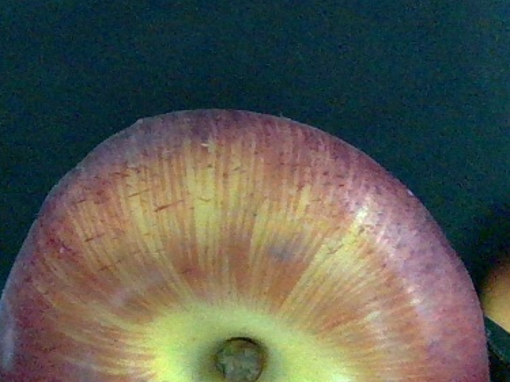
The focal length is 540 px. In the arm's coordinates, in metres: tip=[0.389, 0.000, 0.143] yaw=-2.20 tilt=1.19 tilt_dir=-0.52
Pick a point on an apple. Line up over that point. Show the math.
Apple: at (237, 326)
Spot straight below the gripper: (227, 312)
Error right in the picture ≈ 0.006 m
Error up in the picture ≈ -0.015 m
Picture right, in the arm's axes = (cos(yaw), sin(yaw)) = (cos(-2.20), sin(-2.20)) = (-0.589, -0.808)
Picture up, in the arm's axes = (-sin(yaw), cos(yaw)) = (0.808, -0.589)
Move = error right × picture right + error up × picture up = 0.006 × (-0.589, -0.808) + (-0.015) × (0.808, -0.589) = (-0.016, 0.004) m
New position = tip + move = (0.389, 0.000) + (-0.016, 0.004) = (0.373, 0.004) m
Length of the move = √((-0.016)² + 0.004²) = 0.016 m
Lined up to begin with (within 0.02 m)? 0.016 < 0.02, so yes
